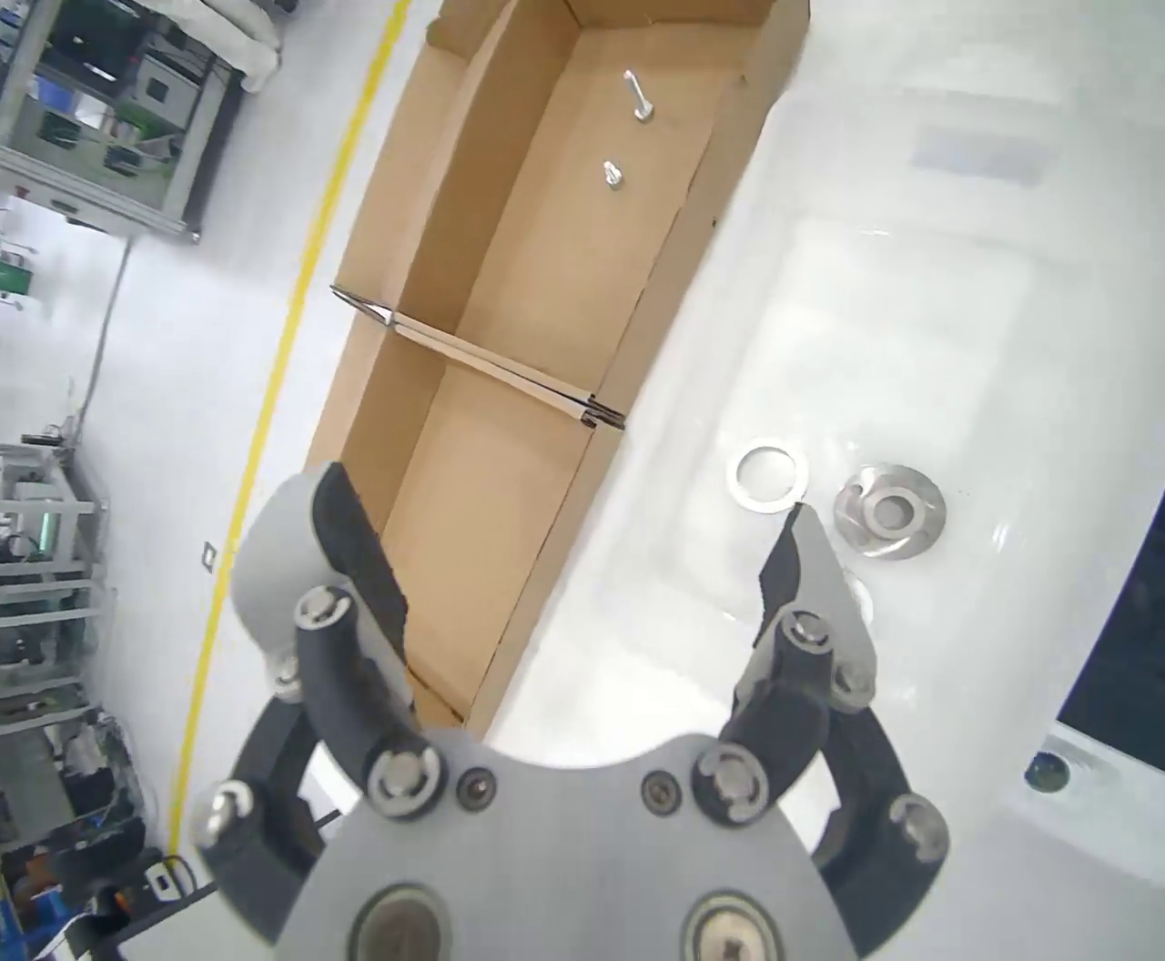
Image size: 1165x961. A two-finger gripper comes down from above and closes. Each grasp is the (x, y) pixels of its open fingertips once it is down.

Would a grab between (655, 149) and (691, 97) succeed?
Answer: No

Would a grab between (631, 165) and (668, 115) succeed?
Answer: No

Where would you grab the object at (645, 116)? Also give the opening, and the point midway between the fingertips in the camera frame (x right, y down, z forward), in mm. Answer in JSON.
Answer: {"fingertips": [[628, 130], [657, 90]], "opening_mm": 37, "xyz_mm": [60, -300, 333]}

